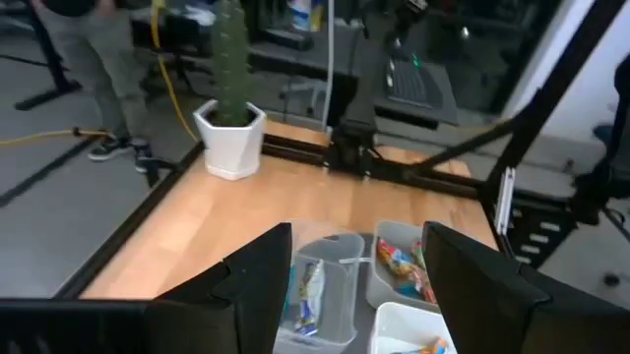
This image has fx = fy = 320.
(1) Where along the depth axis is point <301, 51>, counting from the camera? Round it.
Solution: 1.2 meters
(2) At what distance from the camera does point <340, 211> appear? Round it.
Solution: 0.7 meters
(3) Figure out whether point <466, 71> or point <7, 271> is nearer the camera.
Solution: point <7, 271>
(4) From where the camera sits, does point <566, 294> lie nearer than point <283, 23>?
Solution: yes
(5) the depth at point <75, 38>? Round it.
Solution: 1.6 meters
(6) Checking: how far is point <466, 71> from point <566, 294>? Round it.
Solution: 3.3 meters
